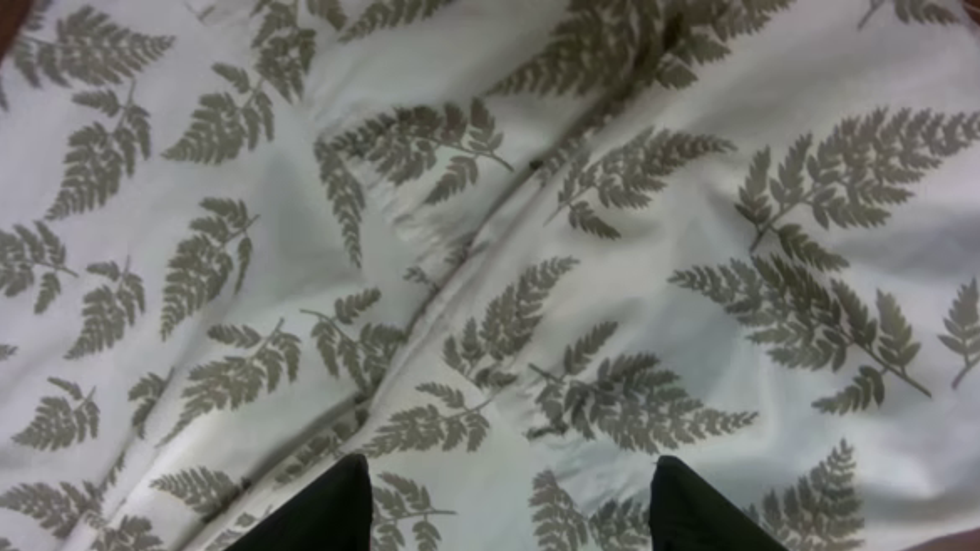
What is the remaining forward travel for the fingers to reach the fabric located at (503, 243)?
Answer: around 5.9 inches
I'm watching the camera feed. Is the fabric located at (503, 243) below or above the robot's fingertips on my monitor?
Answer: above
